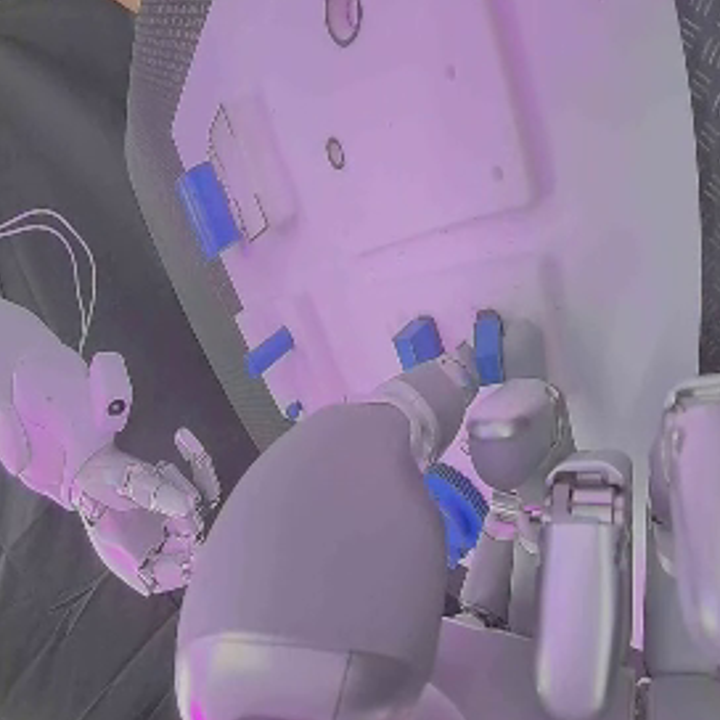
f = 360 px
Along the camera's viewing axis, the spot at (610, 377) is 0.108 meters out.
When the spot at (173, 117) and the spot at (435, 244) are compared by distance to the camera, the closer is the spot at (435, 244).
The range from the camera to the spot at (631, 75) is 0.068 meters.
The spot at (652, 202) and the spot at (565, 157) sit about 0.028 meters from each other.
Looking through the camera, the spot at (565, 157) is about 0.092 meters away.
